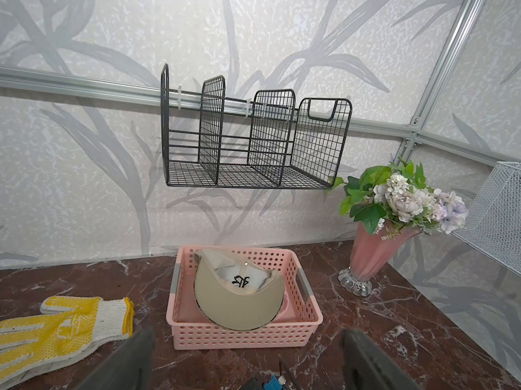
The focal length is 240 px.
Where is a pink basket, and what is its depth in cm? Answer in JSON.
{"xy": [195, 333], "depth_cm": 42.5}
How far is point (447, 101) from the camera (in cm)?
69.3
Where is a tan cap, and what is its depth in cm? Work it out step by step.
Pixel: (240, 309)
Opposite edges: (194, 284), (282, 300)
Size in the image = sqrt((282 - 194)**2 + (300 - 284)**2) = 89 px
Actual size ~ 16.2 cm
Distance = focal length * actual size / size in the image = 240 * 16.2 / 89 = 43.7 cm
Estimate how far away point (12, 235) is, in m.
0.53
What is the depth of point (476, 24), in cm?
62.9
